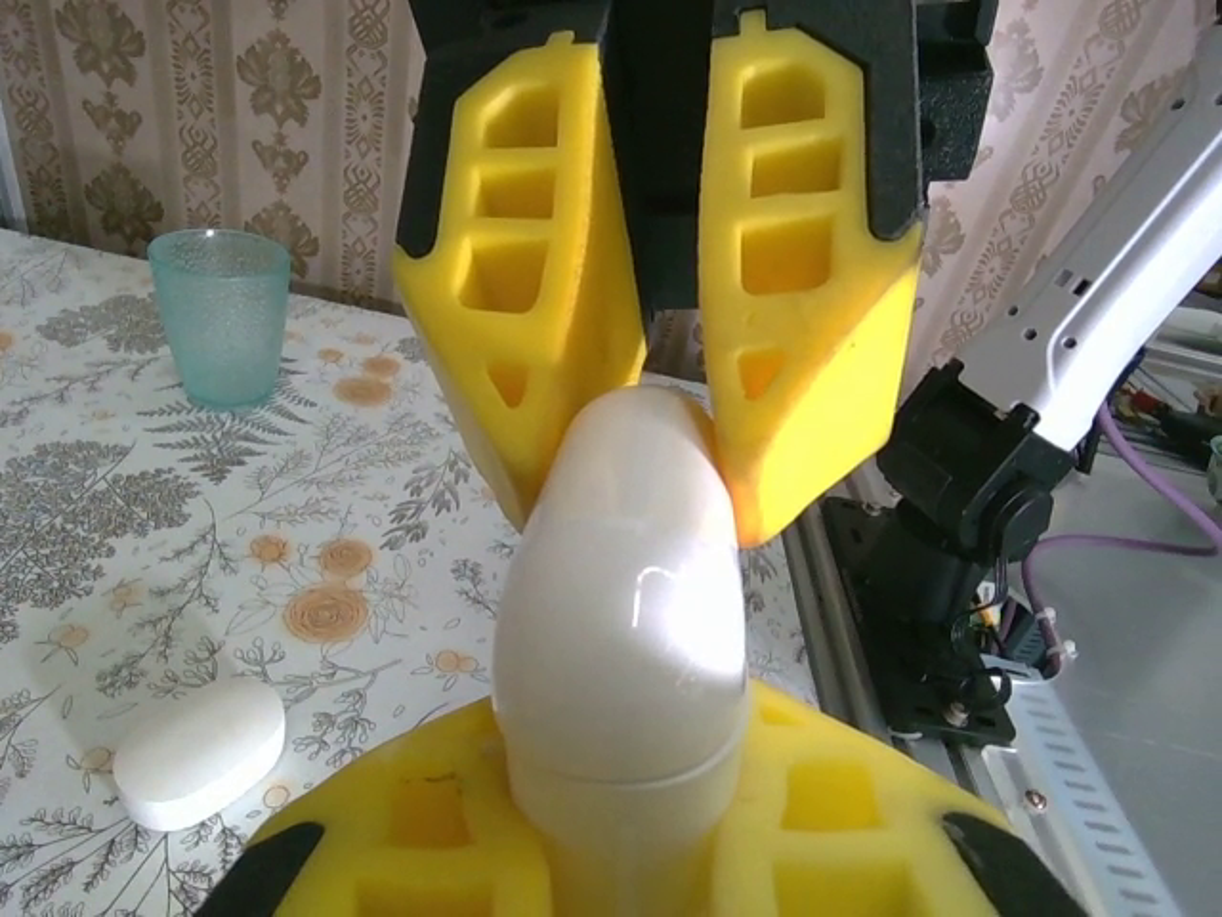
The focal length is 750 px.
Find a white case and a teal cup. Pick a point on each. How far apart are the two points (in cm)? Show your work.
White case: pixel (623, 633), depth: about 5.5 cm
Teal cup: pixel (222, 316), depth: about 43.7 cm
Gap across the image: about 25.4 cm
Depth gap = 43.7 - 5.5 = 38.2 cm
Distance = sqrt(gap across the image^2 + depth gap^2) = sqrt(25.4^2 + 38.2^2) = 45.9 cm
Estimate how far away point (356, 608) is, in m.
0.37
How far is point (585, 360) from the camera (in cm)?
9.7
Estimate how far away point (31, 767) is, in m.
0.28
